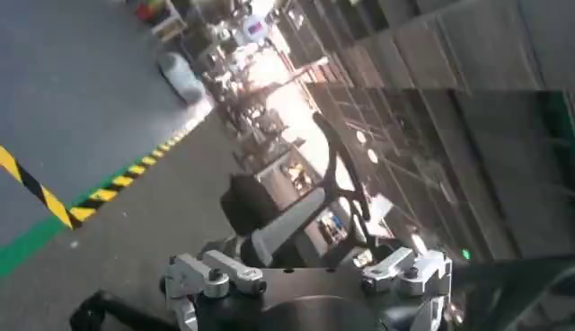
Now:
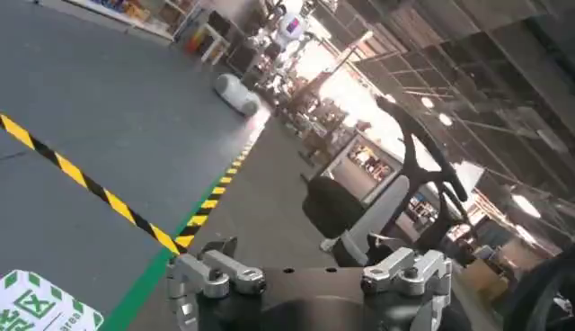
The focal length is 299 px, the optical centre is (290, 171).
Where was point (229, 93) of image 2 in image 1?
[173, 74]
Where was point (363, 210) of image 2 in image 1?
[278, 212]
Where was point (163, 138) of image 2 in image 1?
[85, 98]
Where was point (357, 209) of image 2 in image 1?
[272, 210]
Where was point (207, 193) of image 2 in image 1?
[122, 170]
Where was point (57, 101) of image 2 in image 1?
out of view
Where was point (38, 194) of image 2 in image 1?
out of view
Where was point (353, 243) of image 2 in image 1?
[262, 243]
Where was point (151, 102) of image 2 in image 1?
[80, 56]
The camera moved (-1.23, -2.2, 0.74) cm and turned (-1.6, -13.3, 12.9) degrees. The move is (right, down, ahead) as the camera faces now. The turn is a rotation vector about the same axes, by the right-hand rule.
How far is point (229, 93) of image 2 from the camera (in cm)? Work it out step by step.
Same point in image 1: (173, 74)
Lens distortion: small
With the camera's turn undone = (173, 74) rotated by (1.6, 13.3, -12.9) degrees = (228, 91)
Parallax in y = 91 - 93 = -2 px, too small to triangulate
Depth: about 352.5 cm
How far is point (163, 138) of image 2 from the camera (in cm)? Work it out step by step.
Same point in image 1: (85, 98)
Lens distortion: small
With the camera's turn undone = (85, 98) rotated by (1.6, 13.3, -12.9) degrees = (163, 134)
Parallax in y = 134 - 138 = -4 px, too small to triangulate
Depth: about 164.4 cm
